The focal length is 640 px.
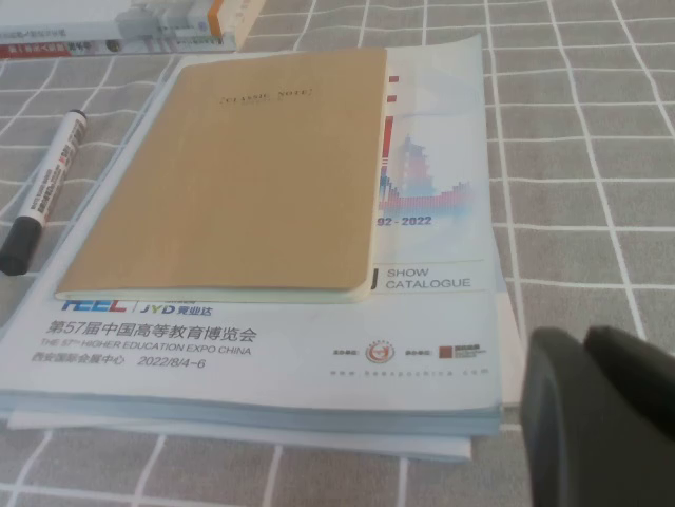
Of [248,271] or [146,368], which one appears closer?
[146,368]

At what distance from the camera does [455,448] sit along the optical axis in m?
0.233

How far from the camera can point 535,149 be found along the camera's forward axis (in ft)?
1.209

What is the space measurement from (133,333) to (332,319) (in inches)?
3.34

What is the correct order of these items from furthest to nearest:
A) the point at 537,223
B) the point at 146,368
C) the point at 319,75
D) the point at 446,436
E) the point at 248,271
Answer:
the point at 319,75
the point at 537,223
the point at 248,271
the point at 146,368
the point at 446,436

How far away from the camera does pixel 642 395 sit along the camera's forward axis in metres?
0.088

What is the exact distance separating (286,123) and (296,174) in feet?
0.167

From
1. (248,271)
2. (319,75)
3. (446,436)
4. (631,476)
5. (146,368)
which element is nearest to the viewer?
(631,476)

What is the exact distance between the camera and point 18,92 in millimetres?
488

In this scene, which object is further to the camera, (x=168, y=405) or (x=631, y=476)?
(x=168, y=405)

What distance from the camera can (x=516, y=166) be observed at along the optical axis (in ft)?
1.178

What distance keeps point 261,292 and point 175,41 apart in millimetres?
303

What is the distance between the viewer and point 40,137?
1.421 feet

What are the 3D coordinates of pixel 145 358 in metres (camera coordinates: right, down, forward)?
(-0.075, 0.040, 0.260)

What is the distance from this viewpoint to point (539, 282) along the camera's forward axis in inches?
11.55

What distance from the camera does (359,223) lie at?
0.299m

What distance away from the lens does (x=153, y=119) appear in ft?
1.306

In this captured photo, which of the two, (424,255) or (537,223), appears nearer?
(424,255)

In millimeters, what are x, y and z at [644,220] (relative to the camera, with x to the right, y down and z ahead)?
(156, -20, 317)

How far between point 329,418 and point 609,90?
29.6cm

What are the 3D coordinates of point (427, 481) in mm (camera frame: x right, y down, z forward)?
(35, 79, 229)

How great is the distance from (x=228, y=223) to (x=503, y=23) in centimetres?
30.4

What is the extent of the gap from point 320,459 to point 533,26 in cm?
38.1
